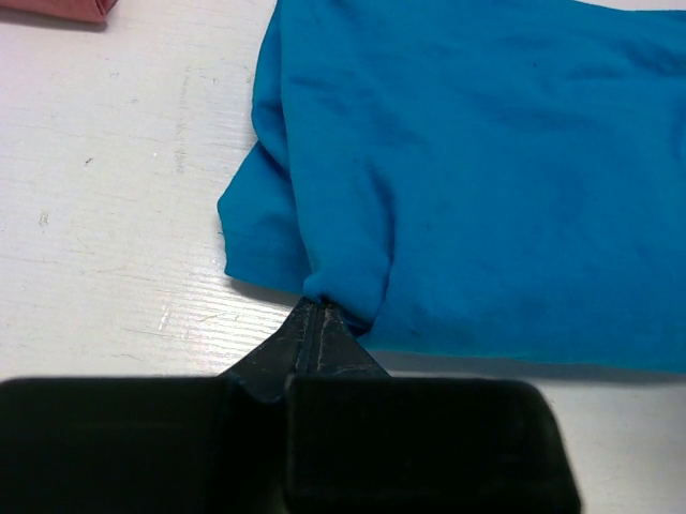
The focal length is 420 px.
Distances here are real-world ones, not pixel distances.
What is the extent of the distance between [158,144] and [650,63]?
0.273 meters

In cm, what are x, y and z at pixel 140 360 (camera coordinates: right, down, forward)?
(-8.0, 4.1, 17.2)

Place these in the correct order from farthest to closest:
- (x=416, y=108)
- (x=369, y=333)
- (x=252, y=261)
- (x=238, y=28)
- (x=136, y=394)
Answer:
1. (x=238, y=28)
2. (x=416, y=108)
3. (x=252, y=261)
4. (x=369, y=333)
5. (x=136, y=394)

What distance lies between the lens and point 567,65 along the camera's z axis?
0.231 meters

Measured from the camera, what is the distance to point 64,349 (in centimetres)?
17.0

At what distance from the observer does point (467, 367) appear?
0.190m

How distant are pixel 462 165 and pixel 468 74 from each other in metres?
0.060

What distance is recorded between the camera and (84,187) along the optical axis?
0.637 ft

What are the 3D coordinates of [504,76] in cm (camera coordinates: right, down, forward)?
(9.2, -10.0, 22.6)

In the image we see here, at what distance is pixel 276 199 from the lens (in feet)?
0.620

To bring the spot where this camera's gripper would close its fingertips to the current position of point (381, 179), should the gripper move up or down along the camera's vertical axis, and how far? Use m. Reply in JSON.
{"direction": "up", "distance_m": 0.053}

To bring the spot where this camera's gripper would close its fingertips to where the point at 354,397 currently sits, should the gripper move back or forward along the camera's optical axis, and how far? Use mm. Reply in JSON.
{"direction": "back", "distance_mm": 116}

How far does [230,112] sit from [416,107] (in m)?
0.095

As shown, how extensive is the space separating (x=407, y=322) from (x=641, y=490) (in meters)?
0.127

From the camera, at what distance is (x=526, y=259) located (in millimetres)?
181

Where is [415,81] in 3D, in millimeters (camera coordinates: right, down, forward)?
(42, -93, 218)

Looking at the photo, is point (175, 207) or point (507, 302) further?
point (175, 207)

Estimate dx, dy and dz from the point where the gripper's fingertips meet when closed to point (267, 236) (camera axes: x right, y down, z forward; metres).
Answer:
(-0.024, -0.028, 0.034)

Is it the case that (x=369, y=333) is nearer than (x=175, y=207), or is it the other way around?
(x=369, y=333)

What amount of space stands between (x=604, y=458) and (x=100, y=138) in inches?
10.75

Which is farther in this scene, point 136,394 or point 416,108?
point 416,108

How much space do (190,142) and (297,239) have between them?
0.254 feet

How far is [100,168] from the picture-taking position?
0.198 metres

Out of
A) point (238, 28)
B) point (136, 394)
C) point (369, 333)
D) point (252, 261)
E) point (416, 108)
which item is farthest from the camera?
point (238, 28)

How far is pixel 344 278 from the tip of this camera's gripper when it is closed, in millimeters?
14

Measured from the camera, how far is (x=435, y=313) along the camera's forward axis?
162mm

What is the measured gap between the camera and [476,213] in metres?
0.190
